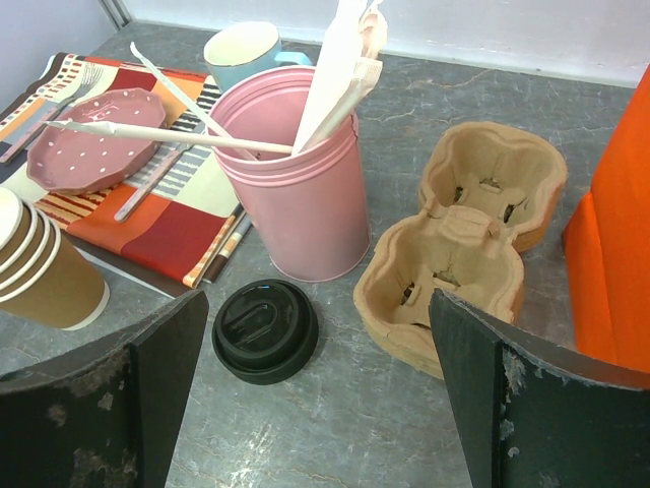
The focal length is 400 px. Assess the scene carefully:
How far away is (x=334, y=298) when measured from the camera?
360mm

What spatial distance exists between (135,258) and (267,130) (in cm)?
20.5

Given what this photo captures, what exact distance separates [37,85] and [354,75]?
2.435ft

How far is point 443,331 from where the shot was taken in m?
0.135

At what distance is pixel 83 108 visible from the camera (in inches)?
22.91

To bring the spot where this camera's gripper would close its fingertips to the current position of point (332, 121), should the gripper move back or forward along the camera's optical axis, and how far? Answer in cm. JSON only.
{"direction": "forward", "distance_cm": 7.9}

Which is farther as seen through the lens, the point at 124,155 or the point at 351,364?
the point at 124,155

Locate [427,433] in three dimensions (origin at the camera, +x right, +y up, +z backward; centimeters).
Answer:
(7.5, -13.7, -28.7)

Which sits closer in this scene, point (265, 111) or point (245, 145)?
point (245, 145)

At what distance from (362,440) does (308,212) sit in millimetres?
172

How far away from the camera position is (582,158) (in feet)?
1.306

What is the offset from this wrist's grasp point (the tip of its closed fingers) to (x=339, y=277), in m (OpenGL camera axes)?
(0.017, -0.009, -0.221)

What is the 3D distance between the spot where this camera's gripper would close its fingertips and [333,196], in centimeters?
14.6

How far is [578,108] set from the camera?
437 mm

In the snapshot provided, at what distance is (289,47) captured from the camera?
2.008ft

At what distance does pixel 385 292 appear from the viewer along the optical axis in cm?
29.2

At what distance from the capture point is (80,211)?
1.579ft

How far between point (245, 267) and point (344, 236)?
122 mm

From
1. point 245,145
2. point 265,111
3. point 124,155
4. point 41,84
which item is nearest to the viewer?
point 245,145

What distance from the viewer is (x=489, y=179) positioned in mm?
358

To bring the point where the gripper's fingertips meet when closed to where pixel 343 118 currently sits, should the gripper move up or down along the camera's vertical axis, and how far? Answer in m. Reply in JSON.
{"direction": "up", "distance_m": 0.092}

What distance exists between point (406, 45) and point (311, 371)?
47.2cm

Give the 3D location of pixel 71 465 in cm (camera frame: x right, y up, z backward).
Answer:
(-4.5, -3.9, -7.0)

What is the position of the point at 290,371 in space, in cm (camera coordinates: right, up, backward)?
(-2.6, -10.2, -32.0)

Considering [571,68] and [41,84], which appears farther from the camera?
[41,84]

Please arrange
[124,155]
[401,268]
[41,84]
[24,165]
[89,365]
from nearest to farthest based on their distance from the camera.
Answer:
[89,365] < [401,268] < [124,155] < [24,165] < [41,84]

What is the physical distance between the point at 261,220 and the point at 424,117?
0.268 m
